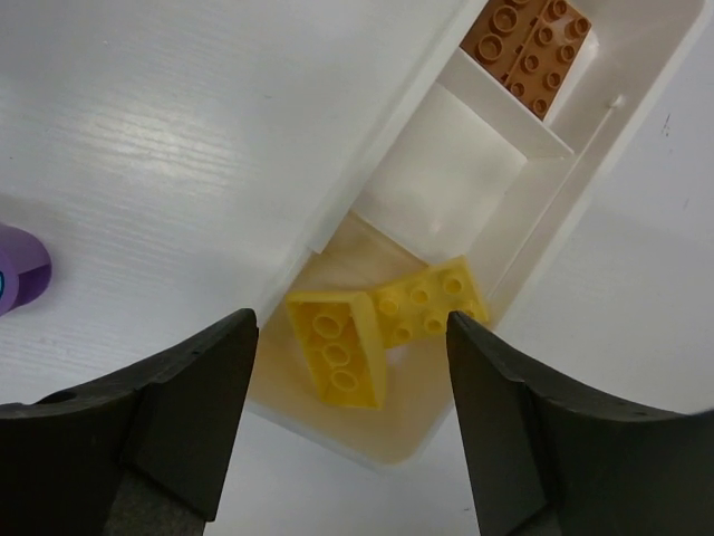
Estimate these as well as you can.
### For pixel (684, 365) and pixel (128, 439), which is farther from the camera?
pixel (684, 365)

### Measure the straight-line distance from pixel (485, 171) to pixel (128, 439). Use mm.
about 222 millimetres

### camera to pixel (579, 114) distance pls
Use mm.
about 237 millimetres

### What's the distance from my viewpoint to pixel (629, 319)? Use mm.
about 294 millimetres

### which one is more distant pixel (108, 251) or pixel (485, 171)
pixel (485, 171)

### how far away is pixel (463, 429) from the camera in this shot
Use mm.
about 122 millimetres

